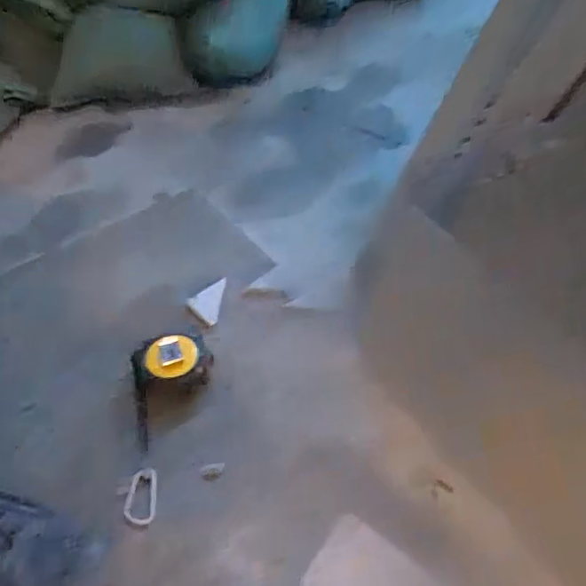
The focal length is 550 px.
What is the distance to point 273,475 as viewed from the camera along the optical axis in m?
0.56

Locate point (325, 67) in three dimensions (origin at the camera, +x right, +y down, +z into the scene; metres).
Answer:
(0.066, -0.459, 1.112)

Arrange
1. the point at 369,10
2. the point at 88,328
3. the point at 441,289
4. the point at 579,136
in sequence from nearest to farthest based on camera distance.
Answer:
the point at 579,136, the point at 441,289, the point at 88,328, the point at 369,10

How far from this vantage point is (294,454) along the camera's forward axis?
0.57m

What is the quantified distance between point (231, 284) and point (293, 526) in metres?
0.31

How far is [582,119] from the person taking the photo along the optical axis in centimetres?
38.2

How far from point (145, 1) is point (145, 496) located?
1001 mm

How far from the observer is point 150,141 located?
3.239 feet

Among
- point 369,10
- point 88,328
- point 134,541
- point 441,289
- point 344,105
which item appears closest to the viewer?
point 134,541

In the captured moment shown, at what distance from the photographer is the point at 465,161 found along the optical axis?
1.590 feet

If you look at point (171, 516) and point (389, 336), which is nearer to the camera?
point (171, 516)

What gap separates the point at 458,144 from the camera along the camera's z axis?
48.8cm

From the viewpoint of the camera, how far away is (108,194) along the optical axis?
874 mm

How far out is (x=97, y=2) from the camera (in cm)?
101.7

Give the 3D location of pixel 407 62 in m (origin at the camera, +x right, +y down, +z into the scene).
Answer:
(0.242, -0.489, 1.161)

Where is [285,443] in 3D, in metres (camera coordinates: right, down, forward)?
(-0.008, 0.159, 0.578)

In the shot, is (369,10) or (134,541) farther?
(369,10)

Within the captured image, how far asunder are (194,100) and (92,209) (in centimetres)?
34.9

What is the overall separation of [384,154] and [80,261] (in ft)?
1.66

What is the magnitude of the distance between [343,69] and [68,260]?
68.8 centimetres

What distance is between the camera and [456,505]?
529mm

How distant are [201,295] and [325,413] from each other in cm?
21.5
